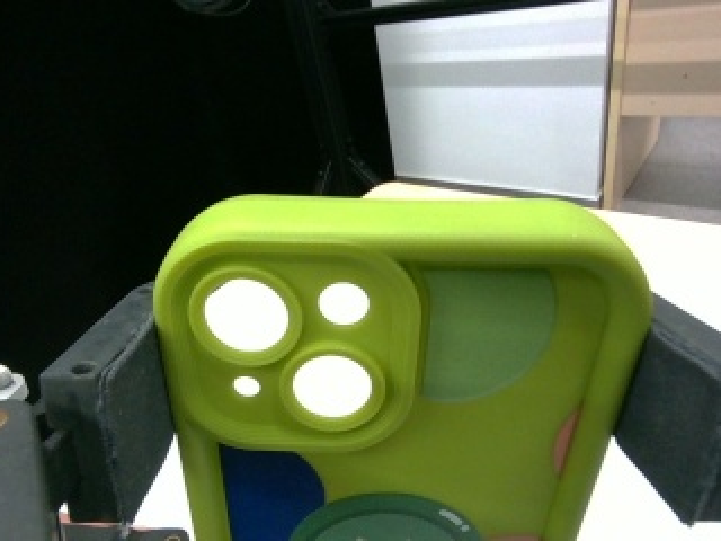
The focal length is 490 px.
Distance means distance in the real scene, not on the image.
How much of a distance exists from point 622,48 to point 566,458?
4.728 ft

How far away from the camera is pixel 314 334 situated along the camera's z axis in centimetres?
7.8

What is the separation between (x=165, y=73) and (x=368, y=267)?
1.37 meters

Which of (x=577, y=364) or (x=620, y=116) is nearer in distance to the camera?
(x=577, y=364)

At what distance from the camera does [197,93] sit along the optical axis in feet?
4.33

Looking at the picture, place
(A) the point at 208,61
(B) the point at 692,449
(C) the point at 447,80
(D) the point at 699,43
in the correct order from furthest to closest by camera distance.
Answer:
(C) the point at 447,80, (A) the point at 208,61, (D) the point at 699,43, (B) the point at 692,449

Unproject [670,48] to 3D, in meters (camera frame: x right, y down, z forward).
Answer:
(0.743, -0.533, 1.195)

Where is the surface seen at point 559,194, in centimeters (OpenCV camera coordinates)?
(62.6, -23.8, 156.3)

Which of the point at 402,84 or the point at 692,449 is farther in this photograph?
the point at 402,84

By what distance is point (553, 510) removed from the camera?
9.1 centimetres

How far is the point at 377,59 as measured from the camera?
137.4 centimetres

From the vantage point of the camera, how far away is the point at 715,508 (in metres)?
0.07

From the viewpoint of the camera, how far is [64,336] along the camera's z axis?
1.19 metres

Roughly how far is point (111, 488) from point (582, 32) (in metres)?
1.49

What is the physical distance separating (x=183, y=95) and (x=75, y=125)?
30.0 centimetres

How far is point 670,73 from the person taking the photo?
122.7cm

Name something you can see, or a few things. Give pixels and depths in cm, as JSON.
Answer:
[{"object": "green phone case", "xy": [406, 373], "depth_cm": 7.8}]

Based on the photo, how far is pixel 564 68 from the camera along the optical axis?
1337 millimetres
